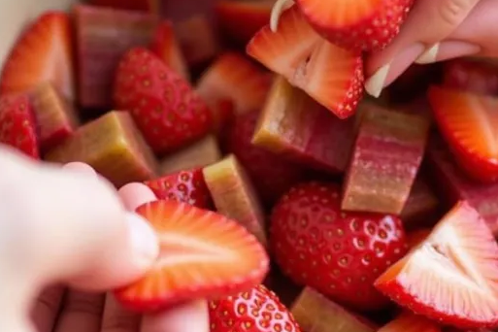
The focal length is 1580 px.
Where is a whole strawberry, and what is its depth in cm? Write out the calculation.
Location: (334, 245)
Opposite edges: (274, 208), (381, 272)
Span in the image = √((381 - 274)² + (272 - 208)²) = 125 px
Physical span ≈ 2.8 cm
Depth = focal length · physical span / span in the image = 1580 · 2.8 / 125 = 35.4 cm
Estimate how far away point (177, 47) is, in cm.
39.2
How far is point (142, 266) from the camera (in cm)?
29.8
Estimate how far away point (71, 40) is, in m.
0.382
